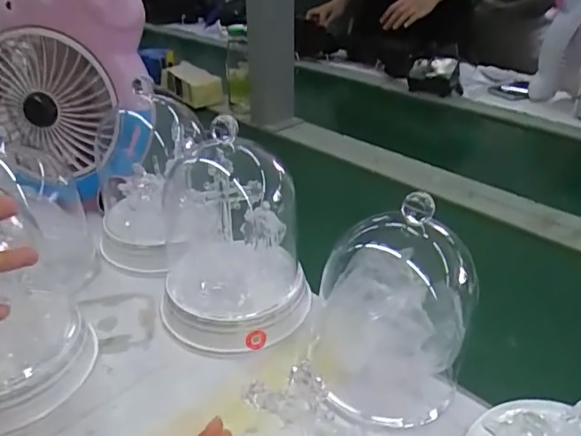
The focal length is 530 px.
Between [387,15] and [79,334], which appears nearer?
[79,334]

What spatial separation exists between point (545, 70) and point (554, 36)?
0.260 feet

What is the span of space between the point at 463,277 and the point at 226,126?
0.763ft

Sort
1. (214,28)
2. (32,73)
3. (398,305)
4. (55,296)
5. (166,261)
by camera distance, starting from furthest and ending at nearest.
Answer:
(214,28), (32,73), (166,261), (55,296), (398,305)

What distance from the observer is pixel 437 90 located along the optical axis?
108.8cm

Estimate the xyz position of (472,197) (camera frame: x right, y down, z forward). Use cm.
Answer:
(26.2, -3.0, 76.4)

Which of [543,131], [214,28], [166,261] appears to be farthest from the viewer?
[214,28]

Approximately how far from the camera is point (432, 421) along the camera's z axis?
16.92 inches

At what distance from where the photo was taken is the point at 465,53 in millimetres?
1403

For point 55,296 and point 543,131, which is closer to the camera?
point 55,296

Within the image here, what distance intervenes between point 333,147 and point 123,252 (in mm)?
421

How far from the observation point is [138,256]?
60.1 cm

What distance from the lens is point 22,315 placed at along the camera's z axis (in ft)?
1.485

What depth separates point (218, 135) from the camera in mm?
457

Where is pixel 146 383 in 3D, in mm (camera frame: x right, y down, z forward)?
(-127, 146, 468)

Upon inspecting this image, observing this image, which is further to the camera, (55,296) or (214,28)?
(214,28)

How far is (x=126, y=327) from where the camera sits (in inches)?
21.07

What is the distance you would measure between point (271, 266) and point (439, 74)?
71.6 centimetres

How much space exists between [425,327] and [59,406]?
1.021 feet

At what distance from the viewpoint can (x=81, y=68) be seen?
0.697m

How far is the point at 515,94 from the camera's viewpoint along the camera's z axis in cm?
113.0

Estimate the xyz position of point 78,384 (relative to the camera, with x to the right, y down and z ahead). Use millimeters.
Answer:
(-185, 145, 462)

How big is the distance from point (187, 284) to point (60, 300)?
0.406ft
